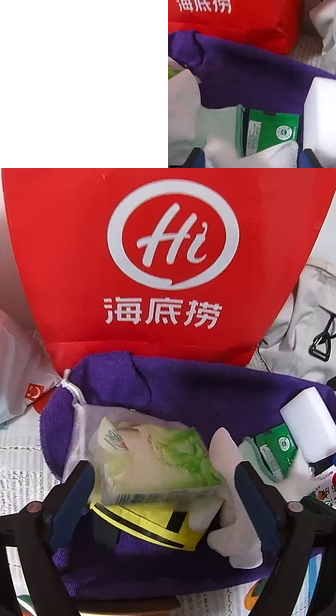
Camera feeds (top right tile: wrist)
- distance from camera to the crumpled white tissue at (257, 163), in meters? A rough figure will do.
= 0.14
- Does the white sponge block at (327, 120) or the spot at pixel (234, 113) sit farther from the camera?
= spot at pixel (234, 113)
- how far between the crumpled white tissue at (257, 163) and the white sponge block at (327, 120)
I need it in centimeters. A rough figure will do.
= 7
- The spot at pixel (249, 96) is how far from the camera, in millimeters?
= 216
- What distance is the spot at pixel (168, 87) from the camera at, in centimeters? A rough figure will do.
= 15
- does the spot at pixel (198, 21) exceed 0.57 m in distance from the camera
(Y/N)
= N.
